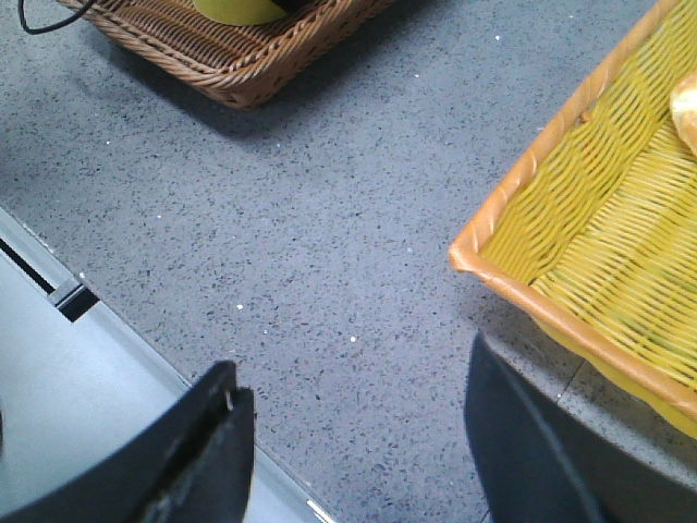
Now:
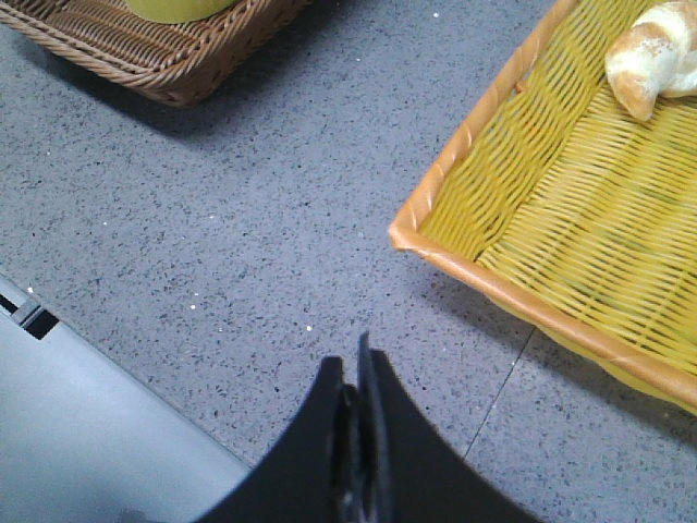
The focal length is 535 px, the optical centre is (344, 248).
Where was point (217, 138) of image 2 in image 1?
[273, 142]
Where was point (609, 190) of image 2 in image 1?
[666, 228]
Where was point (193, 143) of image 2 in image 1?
[249, 145]
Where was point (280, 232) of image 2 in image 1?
[329, 240]
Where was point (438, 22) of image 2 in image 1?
[499, 45]
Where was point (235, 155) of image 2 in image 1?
[290, 160]
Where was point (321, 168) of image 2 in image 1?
[374, 180]
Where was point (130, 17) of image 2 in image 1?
[196, 16]
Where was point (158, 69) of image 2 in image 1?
[226, 70]
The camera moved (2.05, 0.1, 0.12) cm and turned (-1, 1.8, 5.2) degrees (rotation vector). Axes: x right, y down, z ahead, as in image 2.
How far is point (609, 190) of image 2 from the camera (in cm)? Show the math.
Match in image 1: (666, 228)
Lens distortion: small
Corrected for the turn = (666, 228) rotated by (1, -1.8, -5.2) degrees = (640, 191)
Disparity in x = 640 - 609 = 31 px
Pixels from centre = 640 - 344 = 296 px
Depth = (focal length * move right - pixels from centre * move ahead) / disparity = (535 * 2.05 - 296 * 0.12) / 31 = (1096.75 - 35.52) / 31 = 1061.23 / 31 = 34.2 cm
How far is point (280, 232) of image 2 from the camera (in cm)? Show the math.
Match in image 1: (329, 240)
Lens distortion: small
Corrected for the turn = (329, 240) rotated by (1, -1.8, -5.2) degrees = (311, 233)
Disparity in x = 311 - 280 = 31 px
Pixels from centre = 311 - 344 = -33 px
Depth = (focal length * move right - pixels from centre * move ahead) / disparity = (535 * 2.05 - (-33) * 0.12) / 31 = (1096.75 - (-3.96)) / 31 = 1100.71 / 31 = 35.5 cm
